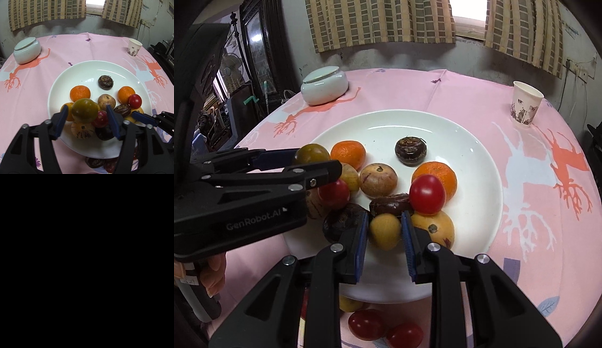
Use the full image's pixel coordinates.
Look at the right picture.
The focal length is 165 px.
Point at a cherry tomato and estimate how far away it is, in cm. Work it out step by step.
Location: (427, 194)
Edges: (427, 174), (427, 216)
Size in pixels = 216 - 174 = 42 px
Actual size ≈ 3.3 cm
Distance = focal length × actual size / size in pixels = 165 × 3.3 / 42 = 13.0 cm
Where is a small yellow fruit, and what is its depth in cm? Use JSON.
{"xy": [384, 230], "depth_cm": 11.0}
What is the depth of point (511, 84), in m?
0.627
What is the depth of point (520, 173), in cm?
17.9
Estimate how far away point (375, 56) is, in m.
0.855
